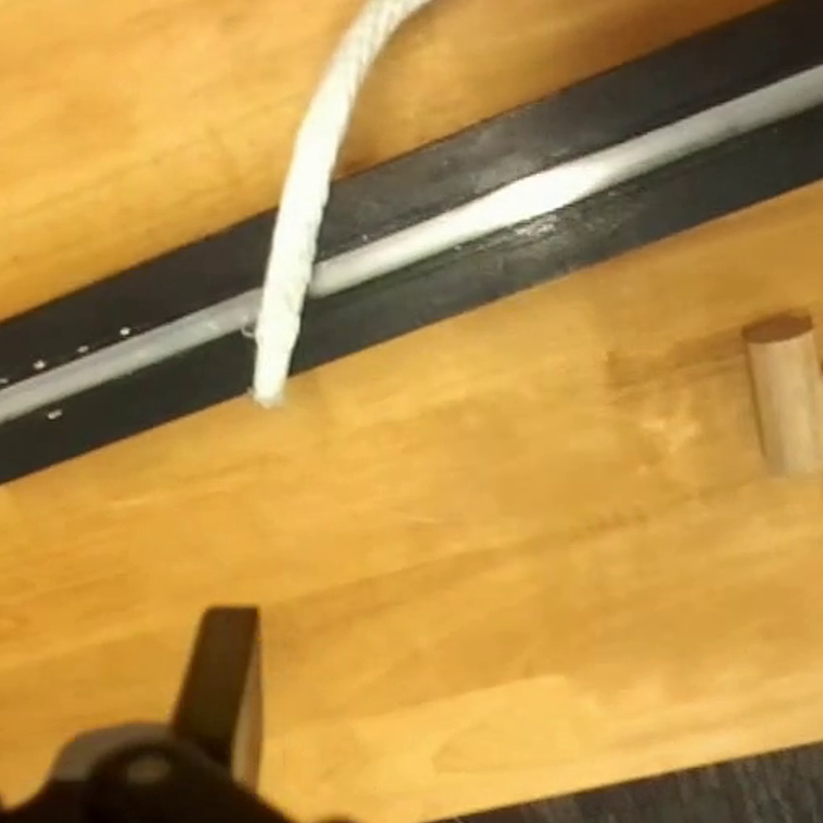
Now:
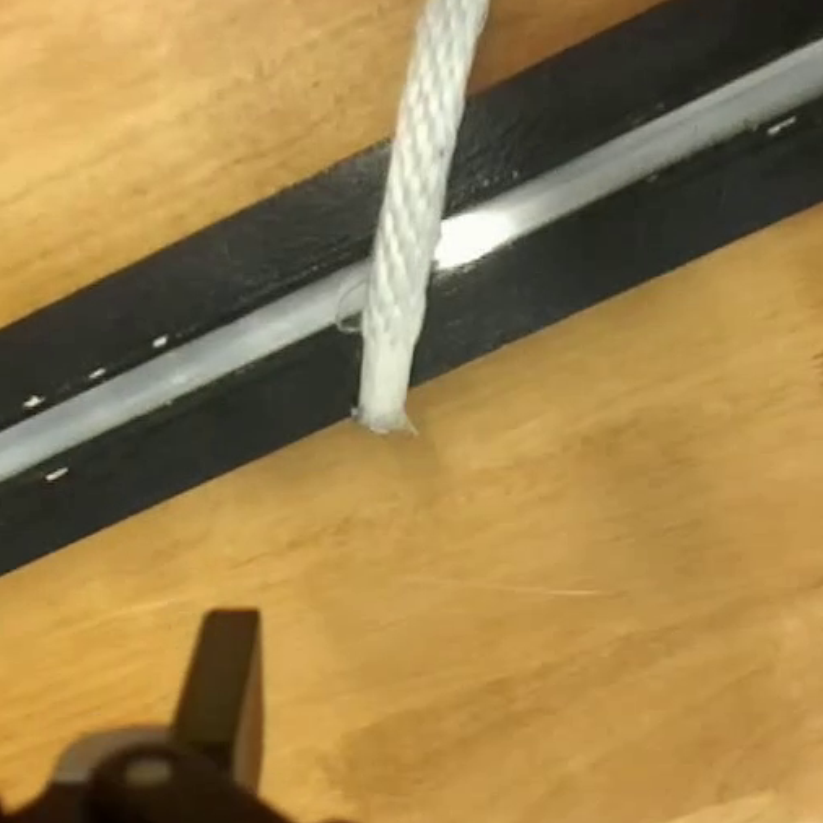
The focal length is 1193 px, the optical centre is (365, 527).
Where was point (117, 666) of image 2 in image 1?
[102, 543]
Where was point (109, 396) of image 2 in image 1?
[91, 364]
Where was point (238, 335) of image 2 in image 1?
[180, 329]
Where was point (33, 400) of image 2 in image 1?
[40, 364]
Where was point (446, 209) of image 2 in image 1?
[316, 258]
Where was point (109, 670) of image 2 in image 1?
[96, 546]
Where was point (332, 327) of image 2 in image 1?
[241, 330]
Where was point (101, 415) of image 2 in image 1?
[86, 376]
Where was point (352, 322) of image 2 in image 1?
[250, 330]
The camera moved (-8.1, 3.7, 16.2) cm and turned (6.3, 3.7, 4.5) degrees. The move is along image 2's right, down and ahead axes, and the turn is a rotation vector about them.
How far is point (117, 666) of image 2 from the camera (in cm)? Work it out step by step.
Same point in image 1: (102, 543)
Lens distortion: small
Corrected for the turn = (102, 543) rotated by (-6.3, -3.7, -4.5) degrees = (25, 700)
Shift in x = 25 − 117 = -92 px
Pixels from centre = 25 − 365 = -340 px
Depth = (focal length × move right − pixels from centre × move ahead) / shift = (1193 × (-8.1) − (-340) × 16.2) / (-92) = (-9663.3 − (-5508)) / (-92) = -4155.3 / (-92) = 45.2 cm
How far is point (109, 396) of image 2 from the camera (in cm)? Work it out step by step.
Same point in image 1: (91, 364)
Lens distortion: small
Corrected for the turn = (91, 364) rotated by (-6.3, -3.7, -4.5) degrees = (4, 520)
Shift in y = 520 − 396 = 124 px
Pixels from centre = 520 − 527 = -7 px
Depth = (focal length × move down − pixels from centre × move ahead) / shift = (1193 × 3.7 − (-7) × 16.2) / 124 = (4414.1 − (-113.4)) / 124 = 4527.5 / 124 = 36.5 cm
